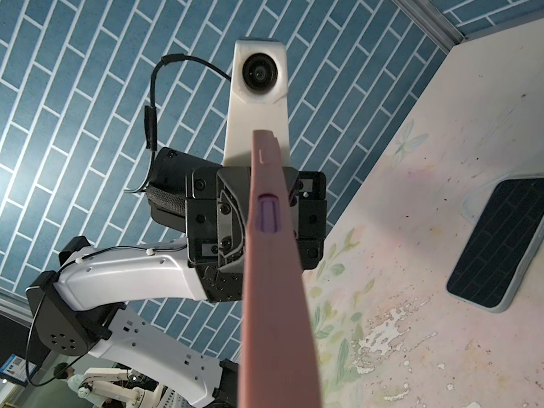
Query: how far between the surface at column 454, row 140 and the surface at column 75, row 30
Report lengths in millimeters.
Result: 727 mm.
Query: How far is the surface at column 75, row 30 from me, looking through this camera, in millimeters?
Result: 635 mm.
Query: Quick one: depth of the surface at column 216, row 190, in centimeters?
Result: 19.5 cm.
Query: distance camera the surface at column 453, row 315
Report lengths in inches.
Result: 13.9 in.
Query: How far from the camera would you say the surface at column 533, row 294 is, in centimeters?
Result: 29.6 cm.
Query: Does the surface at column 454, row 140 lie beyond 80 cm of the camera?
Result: No.
